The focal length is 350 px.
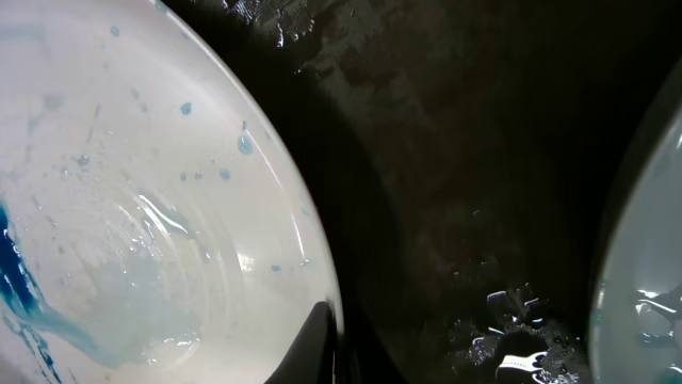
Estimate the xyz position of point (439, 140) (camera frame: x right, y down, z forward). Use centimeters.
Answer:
(2.4, -1.2, 8.1)

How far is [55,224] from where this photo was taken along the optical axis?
0.356 feet

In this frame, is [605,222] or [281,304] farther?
[281,304]

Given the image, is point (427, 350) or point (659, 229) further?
point (427, 350)

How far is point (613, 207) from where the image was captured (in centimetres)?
7.4

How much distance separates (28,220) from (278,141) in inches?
3.63

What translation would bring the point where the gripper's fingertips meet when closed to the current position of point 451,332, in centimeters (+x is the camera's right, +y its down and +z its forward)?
(3.2, 0.4, 0.0)

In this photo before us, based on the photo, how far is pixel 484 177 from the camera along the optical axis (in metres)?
0.08

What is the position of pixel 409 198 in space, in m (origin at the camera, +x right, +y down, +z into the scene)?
(0.018, 0.002, 0.086)

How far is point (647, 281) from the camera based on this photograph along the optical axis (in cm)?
7.3

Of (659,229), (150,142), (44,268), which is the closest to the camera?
(659,229)

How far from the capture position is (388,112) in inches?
3.19

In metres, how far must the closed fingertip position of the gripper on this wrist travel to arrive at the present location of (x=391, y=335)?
0.02

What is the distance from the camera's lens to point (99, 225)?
0.10 meters

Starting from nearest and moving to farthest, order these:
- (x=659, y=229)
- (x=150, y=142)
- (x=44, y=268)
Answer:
1. (x=659, y=229)
2. (x=150, y=142)
3. (x=44, y=268)

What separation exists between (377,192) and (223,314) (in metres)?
0.06

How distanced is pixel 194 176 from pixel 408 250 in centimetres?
6.0

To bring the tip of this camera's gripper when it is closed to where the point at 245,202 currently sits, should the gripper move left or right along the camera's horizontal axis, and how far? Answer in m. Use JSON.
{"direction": "left", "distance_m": 0.024}

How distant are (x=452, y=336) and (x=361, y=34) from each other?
82mm

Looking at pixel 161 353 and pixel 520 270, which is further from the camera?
pixel 161 353

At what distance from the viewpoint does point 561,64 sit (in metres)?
0.07

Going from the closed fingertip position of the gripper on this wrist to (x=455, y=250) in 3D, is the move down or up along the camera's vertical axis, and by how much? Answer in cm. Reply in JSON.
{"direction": "up", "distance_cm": 2.0}

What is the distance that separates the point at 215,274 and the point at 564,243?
0.09 m

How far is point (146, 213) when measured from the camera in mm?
99

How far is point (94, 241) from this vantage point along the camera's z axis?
107 mm

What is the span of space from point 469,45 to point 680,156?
0.04 metres

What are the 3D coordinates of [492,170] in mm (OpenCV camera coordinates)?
(36, -5, 80)
